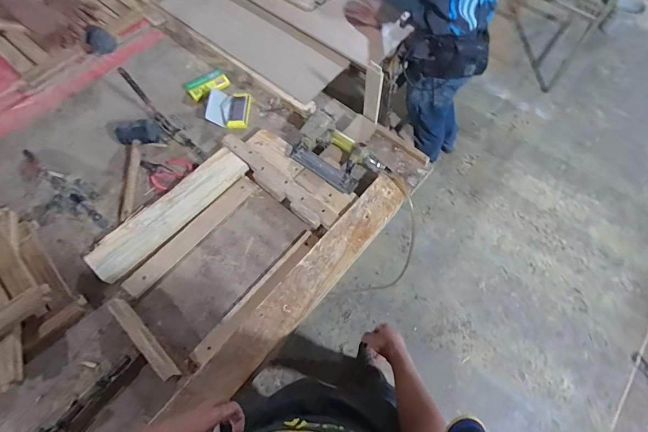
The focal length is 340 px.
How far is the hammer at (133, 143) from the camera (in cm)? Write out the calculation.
Edges: (120, 122), (125, 219)
True size across the line of sight: about 26.3 cm
Size in pixels = sqrt((125 - 120)^2 + (219 - 122)^2) = 97 px
Distance = focal length * true size / size in pixels = 340 * 26.3 / 97 = 92.2 cm
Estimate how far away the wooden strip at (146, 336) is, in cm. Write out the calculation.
Edges: (113, 298), (171, 377)
True size across the line of sight: about 21.5 cm
Size in pixels = sqrt((171 - 113)^2 + (377 - 298)^2) = 98 px
Distance = focal length * true size / size in pixels = 340 * 21.5 / 98 = 74.6 cm
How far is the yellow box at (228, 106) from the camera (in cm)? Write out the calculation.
Edges: (205, 106), (249, 112)
True size across the line of sight: about 13.5 cm
Size in pixels = sqrt((249 - 205)^2 + (112 - 106)^2) = 44 px
Distance = focal length * true size / size in pixels = 340 * 13.5 / 44 = 104.3 cm
